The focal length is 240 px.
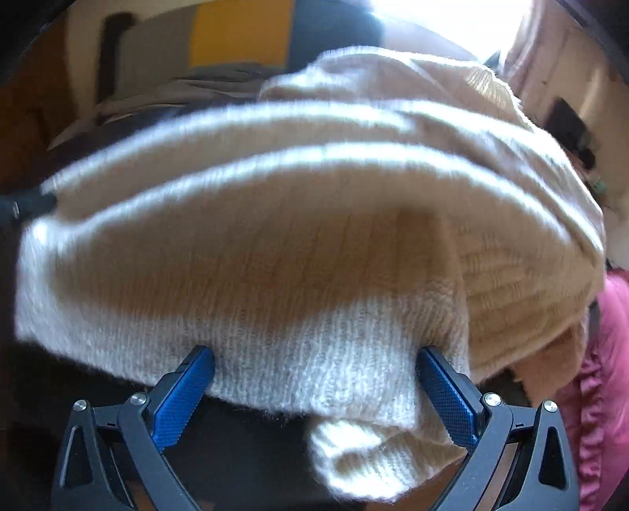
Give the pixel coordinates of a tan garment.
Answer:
(547, 358)

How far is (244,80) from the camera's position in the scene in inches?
21.07

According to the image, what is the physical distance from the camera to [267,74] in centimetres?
56.8

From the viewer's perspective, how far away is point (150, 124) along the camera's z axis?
0.30 metres

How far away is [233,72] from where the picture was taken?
1.899 feet

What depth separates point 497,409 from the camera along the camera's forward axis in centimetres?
5.1

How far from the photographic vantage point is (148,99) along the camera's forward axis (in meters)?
0.48

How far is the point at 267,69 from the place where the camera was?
612 mm

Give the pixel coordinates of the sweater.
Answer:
[315, 220]

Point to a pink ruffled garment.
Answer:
(606,377)
